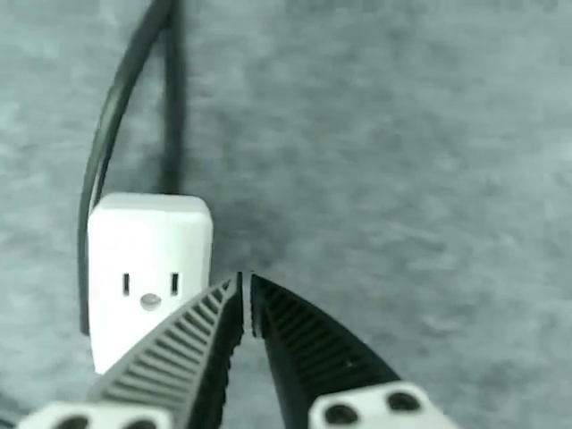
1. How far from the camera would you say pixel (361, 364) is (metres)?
Around 0.087 metres.
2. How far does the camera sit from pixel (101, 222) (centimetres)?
Around 11.1 centimetres.
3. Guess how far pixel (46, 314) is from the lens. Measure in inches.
Around 6.2 inches.
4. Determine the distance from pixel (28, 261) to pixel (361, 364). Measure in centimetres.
Around 12.6 centimetres.
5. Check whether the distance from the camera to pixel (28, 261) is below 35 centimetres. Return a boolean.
True
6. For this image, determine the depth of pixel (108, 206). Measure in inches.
Around 4.4 inches.
